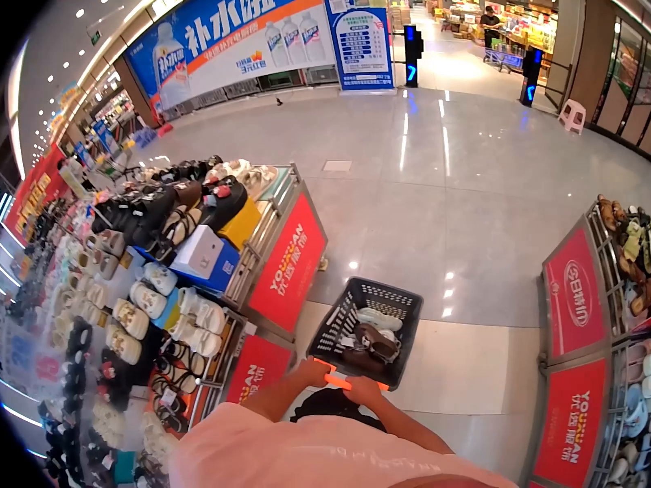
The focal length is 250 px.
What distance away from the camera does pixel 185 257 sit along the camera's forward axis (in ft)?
2.35

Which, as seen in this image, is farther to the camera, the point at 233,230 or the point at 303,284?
the point at 303,284

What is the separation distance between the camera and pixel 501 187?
69.17 inches

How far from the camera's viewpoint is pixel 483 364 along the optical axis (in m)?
1.19

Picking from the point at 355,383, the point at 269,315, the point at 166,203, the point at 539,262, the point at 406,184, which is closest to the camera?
the point at 355,383

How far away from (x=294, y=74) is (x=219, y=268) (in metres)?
4.49

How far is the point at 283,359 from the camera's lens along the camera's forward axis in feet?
4.31

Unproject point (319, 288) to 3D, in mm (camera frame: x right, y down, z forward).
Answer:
(-47, 321, 1774)

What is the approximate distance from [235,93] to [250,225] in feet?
17.25

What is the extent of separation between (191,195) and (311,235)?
0.75 meters

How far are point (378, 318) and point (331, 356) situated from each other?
356 mm

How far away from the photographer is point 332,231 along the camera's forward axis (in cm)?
202.9

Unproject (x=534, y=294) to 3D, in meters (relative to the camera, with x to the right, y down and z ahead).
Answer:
(1.537, 0.384, 1.343)

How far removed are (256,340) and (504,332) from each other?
1.54 meters

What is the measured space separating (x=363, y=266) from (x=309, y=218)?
24.57 inches

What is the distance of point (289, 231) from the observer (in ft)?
4.15

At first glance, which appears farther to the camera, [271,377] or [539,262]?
[539,262]

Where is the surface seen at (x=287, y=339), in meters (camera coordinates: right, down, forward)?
(-0.228, 0.541, 1.345)

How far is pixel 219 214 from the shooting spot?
2.907ft

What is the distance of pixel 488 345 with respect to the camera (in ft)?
4.10

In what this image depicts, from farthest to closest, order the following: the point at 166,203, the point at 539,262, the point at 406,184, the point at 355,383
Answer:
the point at 406,184
the point at 539,262
the point at 166,203
the point at 355,383

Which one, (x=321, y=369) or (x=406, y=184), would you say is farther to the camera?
(x=406, y=184)

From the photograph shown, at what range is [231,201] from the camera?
89.4 centimetres
